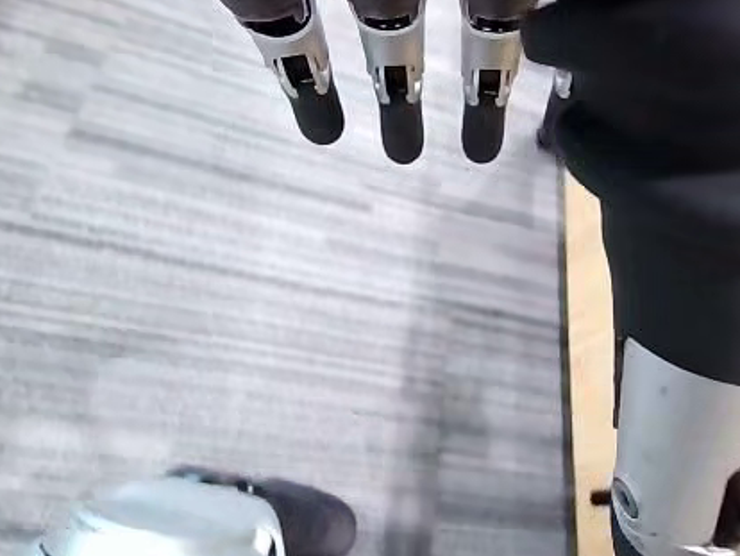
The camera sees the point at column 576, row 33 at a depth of 55 mm.
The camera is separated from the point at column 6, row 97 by 712 mm.
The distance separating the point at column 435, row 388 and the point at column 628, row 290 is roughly 616 mm.
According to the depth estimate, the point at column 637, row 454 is 83 mm from the camera.
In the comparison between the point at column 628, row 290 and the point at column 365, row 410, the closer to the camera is the point at column 628, row 290.
